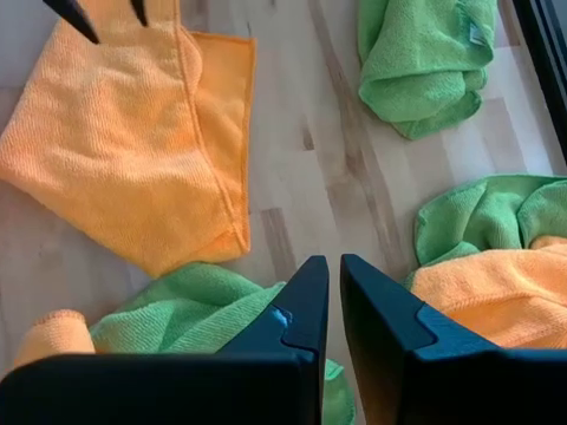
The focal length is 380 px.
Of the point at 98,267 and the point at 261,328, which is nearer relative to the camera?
the point at 261,328

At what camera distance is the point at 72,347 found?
230 millimetres

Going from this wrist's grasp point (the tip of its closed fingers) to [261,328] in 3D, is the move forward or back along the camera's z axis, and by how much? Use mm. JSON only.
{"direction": "back", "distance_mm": 43}

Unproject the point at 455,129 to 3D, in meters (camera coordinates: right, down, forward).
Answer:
(0.174, -0.084, 0.376)

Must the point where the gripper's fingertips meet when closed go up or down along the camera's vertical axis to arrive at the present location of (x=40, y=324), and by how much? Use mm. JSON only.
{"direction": "down", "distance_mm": 49}

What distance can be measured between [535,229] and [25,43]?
484mm

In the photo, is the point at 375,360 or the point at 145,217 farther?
the point at 145,217

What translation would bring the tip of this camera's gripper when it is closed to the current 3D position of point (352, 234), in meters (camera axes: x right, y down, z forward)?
(0.046, 0.002, 0.234)

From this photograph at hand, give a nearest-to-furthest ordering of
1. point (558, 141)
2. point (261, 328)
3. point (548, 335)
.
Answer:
1. point (261, 328)
2. point (548, 335)
3. point (558, 141)

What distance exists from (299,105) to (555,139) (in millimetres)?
284

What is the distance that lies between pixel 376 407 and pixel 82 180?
27.5 centimetres

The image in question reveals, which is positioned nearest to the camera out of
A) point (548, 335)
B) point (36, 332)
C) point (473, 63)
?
point (36, 332)

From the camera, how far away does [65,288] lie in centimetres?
29.9

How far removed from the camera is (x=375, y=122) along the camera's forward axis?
0.362 m

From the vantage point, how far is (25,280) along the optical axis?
0.967 ft

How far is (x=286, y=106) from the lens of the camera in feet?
1.147

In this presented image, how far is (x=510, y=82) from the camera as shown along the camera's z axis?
0.397 m

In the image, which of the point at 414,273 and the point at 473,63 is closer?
the point at 414,273

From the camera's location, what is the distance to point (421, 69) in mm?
331

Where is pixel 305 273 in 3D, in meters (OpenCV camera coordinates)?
(0.005, 0.014, 0.092)

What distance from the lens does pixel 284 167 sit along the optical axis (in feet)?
1.118

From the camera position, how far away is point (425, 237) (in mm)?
341

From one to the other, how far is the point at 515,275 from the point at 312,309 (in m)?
0.284

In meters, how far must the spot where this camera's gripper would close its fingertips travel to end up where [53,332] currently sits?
0.203

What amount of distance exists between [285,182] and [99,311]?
0.179 m

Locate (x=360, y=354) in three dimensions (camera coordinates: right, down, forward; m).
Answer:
(0.017, 0.032, 0.084)

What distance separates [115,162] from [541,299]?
0.337 m
